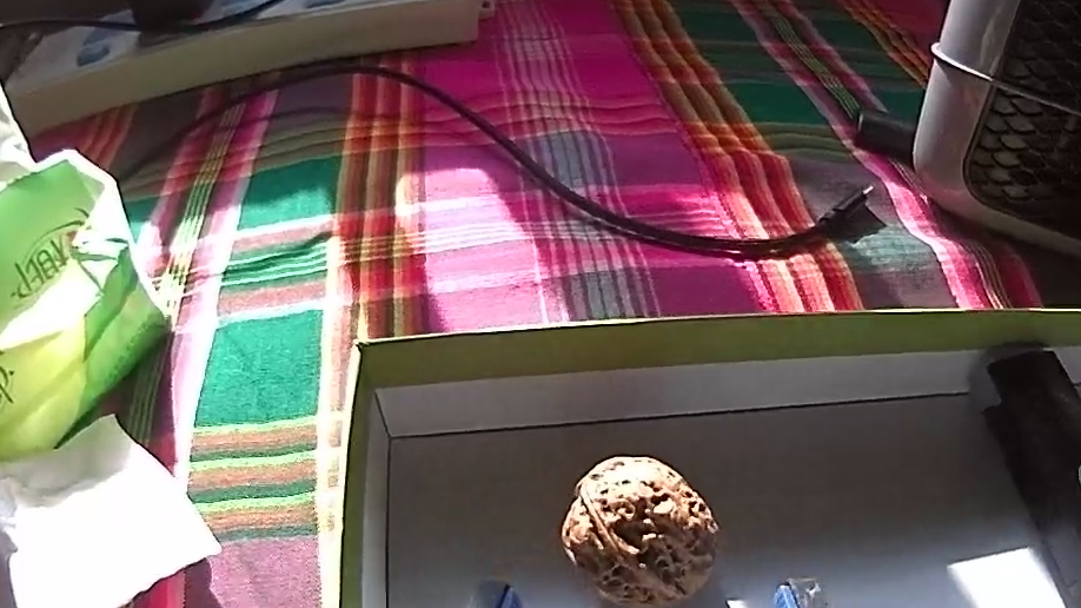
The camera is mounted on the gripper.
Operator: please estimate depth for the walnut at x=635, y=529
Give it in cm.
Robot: Approximately 13.5cm.
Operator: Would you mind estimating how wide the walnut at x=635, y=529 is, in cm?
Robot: 2.6cm or so.
